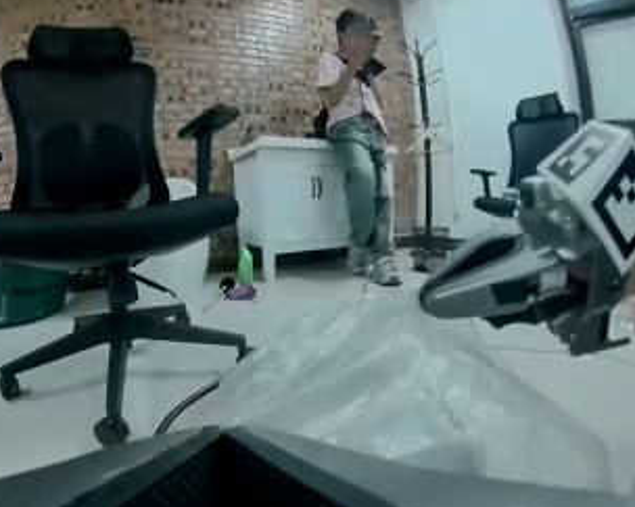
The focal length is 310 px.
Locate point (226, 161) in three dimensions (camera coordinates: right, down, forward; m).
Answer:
(-0.583, -0.625, 2.020)

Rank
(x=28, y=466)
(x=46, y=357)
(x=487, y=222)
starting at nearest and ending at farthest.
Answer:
(x=28, y=466), (x=46, y=357), (x=487, y=222)

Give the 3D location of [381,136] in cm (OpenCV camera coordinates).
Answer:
(38.1, -67.0, 183.7)

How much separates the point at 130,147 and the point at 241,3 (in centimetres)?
185.3

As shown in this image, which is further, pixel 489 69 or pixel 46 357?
pixel 489 69

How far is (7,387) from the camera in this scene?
486 millimetres

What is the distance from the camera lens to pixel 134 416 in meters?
0.548

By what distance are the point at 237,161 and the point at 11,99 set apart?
1.414 meters

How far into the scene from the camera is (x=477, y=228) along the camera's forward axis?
2.598 meters

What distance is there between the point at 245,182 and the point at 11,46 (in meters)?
1.730

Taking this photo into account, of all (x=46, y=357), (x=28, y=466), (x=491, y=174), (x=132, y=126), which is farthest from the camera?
(x=491, y=174)

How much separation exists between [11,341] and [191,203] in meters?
1.024

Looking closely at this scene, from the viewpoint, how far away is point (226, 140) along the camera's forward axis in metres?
2.007

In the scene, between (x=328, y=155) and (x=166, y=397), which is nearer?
(x=166, y=397)

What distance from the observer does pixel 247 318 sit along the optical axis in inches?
47.25

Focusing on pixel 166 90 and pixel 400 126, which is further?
pixel 400 126

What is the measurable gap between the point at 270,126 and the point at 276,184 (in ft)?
2.254

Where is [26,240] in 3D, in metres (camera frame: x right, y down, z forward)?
(-0.441, -0.029, 0.355)

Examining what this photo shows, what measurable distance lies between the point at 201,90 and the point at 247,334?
65.91 inches

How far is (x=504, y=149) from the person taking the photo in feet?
7.729

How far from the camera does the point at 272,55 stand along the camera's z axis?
2.138 m

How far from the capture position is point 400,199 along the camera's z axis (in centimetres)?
289.2

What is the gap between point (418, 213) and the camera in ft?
9.826
